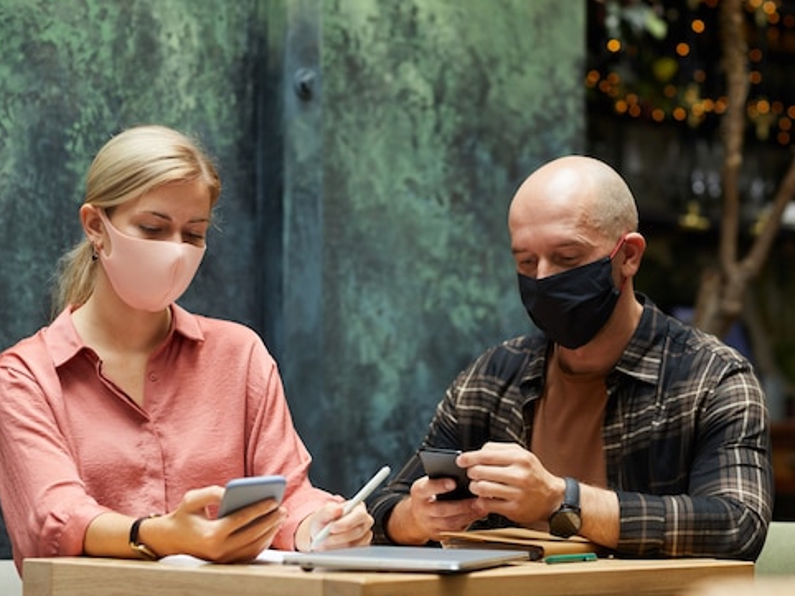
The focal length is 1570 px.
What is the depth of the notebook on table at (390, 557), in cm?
197.4
